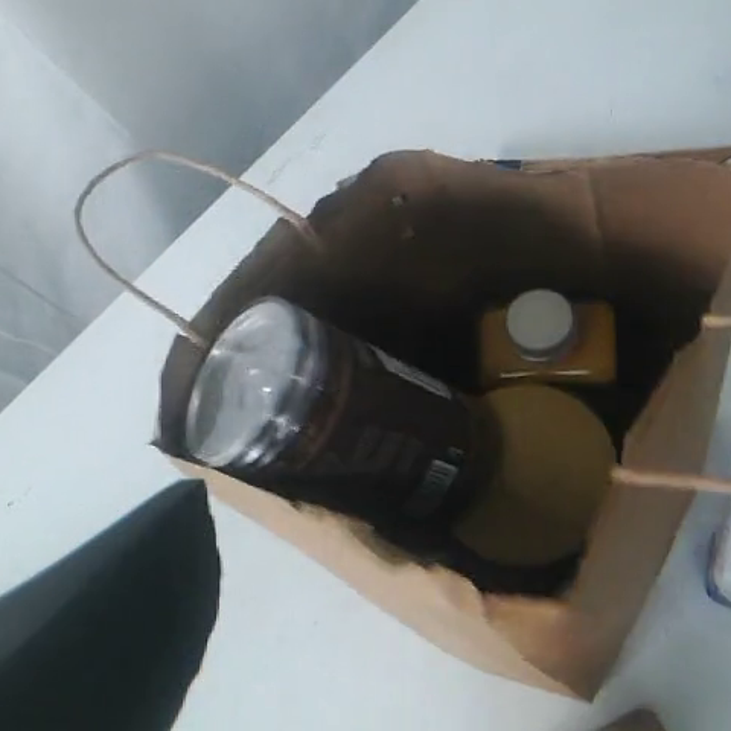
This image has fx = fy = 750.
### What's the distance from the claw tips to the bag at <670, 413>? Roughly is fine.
18 centimetres.

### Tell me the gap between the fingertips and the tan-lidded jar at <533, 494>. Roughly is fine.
24 centimetres.

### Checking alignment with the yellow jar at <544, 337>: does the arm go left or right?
Right.

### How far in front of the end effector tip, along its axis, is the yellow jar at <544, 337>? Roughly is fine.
28 centimetres.

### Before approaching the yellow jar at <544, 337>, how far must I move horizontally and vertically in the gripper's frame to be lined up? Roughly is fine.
4 centimetres right, then 7 centimetres down.

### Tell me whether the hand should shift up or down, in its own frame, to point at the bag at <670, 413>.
Down.

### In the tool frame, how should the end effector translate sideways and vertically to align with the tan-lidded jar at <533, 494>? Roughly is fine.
3 centimetres right, then 13 centimetres down.

